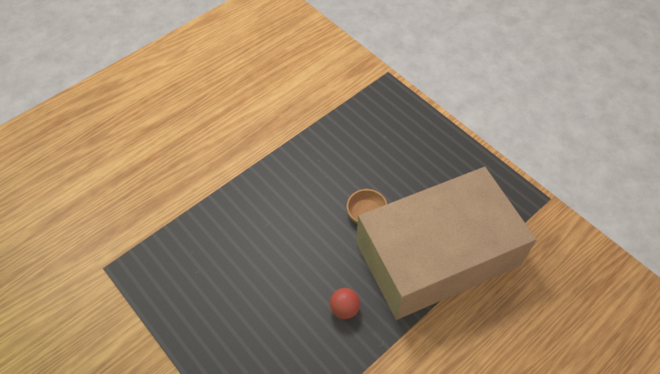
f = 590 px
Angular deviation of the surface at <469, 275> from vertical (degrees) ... 0
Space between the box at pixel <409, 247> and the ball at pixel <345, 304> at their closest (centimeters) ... 3.9
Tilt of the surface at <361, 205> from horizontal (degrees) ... 1
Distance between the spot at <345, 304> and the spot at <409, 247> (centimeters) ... 11.7
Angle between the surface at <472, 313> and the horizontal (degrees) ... 0
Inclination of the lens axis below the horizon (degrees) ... 57
